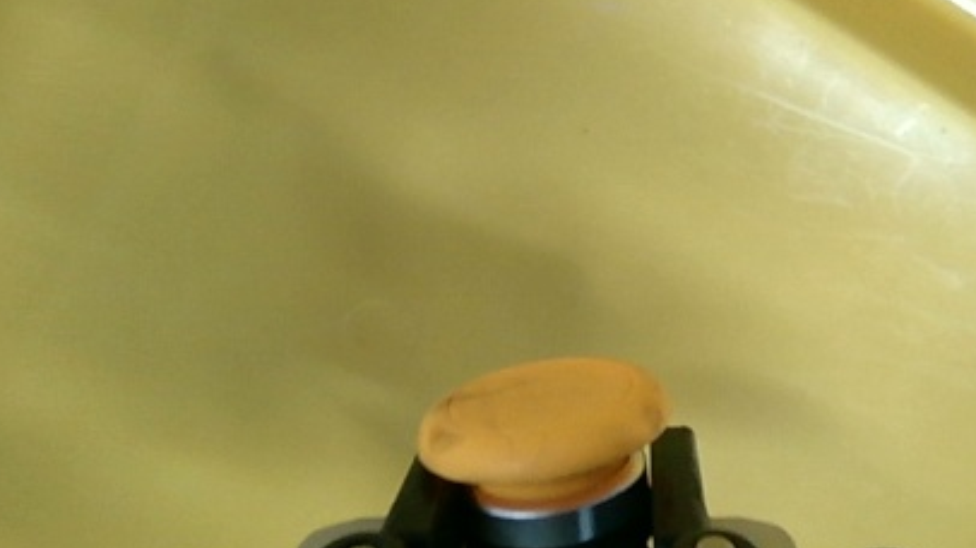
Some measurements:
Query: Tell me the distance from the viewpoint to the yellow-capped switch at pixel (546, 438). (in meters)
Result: approximately 0.130 m
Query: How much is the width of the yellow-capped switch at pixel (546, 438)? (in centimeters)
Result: approximately 3.5 cm
